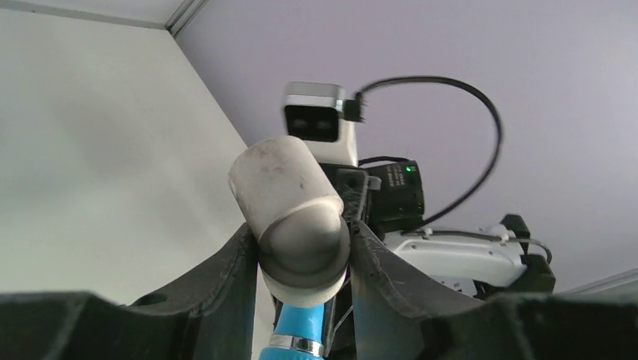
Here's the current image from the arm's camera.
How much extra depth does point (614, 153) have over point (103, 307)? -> Approximately 64.7 centimeters.
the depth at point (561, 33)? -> Somewhere near 66.0 centimeters.
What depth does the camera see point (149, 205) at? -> It's roughly 56.3 centimeters from the lens.
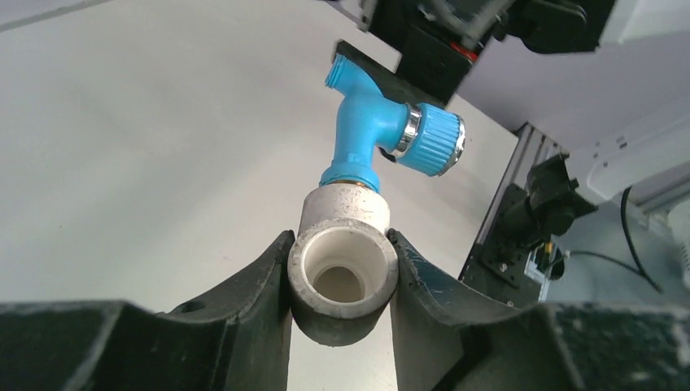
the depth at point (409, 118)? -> Somewhere near 19.8 centimeters.
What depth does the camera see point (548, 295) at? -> It's roughly 53.7 centimeters from the lens.
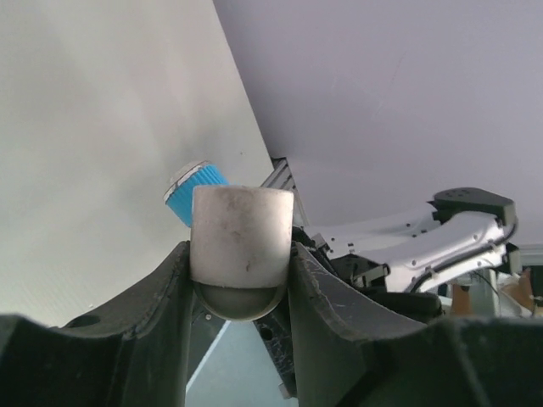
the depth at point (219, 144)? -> Somewhere near 66.4 centimeters.
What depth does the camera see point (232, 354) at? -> It's roughly 62.4 centimeters from the lens.
